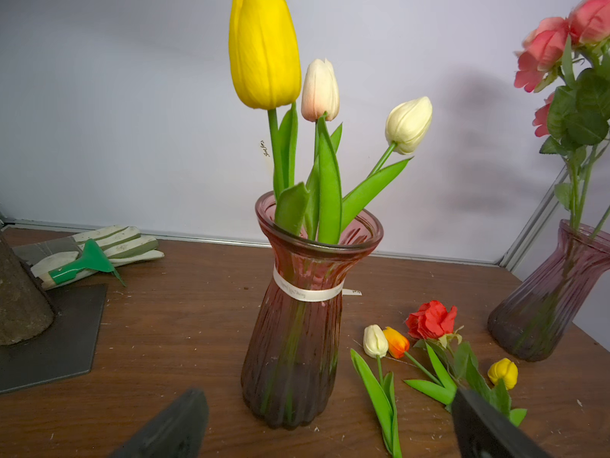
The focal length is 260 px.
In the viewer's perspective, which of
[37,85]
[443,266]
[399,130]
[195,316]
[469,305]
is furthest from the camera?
[443,266]

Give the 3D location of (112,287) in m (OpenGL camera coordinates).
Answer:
(-0.274, -0.080, -0.389)

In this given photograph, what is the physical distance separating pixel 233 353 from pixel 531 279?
0.482 metres

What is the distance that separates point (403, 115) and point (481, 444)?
0.206m

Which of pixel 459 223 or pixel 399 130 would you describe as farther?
pixel 459 223

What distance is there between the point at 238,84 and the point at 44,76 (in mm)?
466

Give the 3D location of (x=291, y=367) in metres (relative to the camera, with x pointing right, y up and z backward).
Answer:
(-0.011, -0.114, -0.220)

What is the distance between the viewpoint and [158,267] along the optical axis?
439 mm

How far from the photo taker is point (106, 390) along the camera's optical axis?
270 mm

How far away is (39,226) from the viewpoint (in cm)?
51.4

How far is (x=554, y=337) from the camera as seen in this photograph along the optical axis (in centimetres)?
37.9

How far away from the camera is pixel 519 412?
0.974 ft

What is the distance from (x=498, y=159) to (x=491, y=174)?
0.033 m

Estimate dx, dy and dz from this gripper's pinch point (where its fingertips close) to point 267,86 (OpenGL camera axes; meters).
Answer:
(-0.026, 0.122, -0.042)

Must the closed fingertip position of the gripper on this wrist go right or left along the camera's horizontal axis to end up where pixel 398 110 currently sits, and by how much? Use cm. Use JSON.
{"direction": "right", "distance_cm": 7.1}

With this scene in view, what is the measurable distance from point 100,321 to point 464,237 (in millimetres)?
771

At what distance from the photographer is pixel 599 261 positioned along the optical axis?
0.322m

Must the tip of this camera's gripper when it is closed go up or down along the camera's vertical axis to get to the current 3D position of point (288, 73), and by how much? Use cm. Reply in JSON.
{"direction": "up", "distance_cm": 12.9}

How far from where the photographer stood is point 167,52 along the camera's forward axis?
1.385ft

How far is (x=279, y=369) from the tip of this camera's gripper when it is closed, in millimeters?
147

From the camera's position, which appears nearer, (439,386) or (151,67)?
(439,386)

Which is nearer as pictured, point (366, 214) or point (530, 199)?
point (366, 214)

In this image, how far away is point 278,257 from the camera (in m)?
0.191

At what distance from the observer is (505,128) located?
1.769ft

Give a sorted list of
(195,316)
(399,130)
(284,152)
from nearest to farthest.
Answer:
(284,152)
(399,130)
(195,316)

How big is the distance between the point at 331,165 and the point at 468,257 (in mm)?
688

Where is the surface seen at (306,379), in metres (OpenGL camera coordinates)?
(0.002, -0.129, -0.227)
